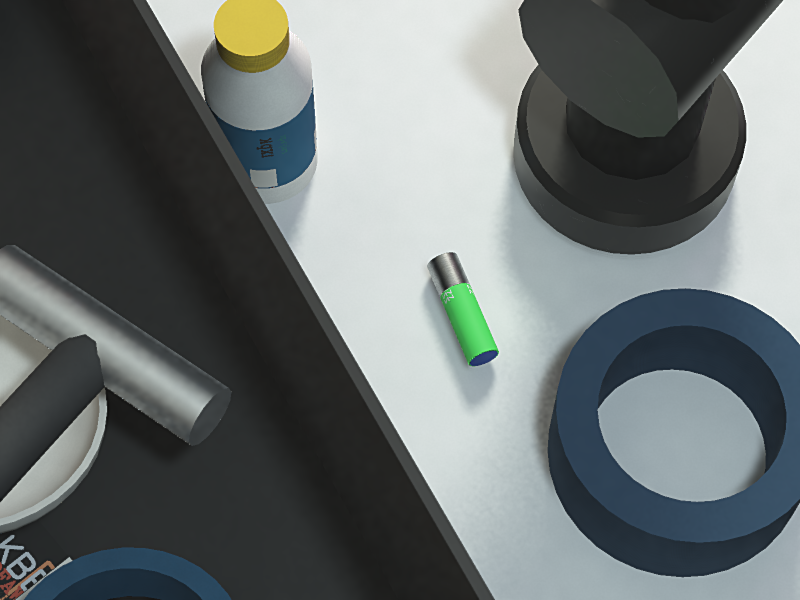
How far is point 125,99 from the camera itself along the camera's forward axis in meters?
0.882

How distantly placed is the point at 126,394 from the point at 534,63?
0.266 meters

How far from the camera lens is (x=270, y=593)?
2.666ft

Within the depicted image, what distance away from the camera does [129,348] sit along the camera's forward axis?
30.53 inches

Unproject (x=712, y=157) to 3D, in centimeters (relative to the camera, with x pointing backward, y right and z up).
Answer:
(-86.1, 13.6, 6.2)

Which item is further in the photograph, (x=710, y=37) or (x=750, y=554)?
(x=750, y=554)

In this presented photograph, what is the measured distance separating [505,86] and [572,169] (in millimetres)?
76

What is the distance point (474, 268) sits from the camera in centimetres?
87.7

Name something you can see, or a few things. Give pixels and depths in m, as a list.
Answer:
- bottle (263,96): 0.811 m

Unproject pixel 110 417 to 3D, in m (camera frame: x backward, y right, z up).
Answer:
(-0.844, -0.123, -0.050)

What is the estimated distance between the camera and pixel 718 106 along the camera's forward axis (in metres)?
0.871

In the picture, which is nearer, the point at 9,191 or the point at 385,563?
the point at 385,563

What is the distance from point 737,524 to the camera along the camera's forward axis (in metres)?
0.779

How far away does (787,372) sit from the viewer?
0.805 metres

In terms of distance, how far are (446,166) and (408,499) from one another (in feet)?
0.838

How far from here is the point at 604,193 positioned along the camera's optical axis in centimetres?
85.3

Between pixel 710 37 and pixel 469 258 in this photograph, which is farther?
pixel 469 258

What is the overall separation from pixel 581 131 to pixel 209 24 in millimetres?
195
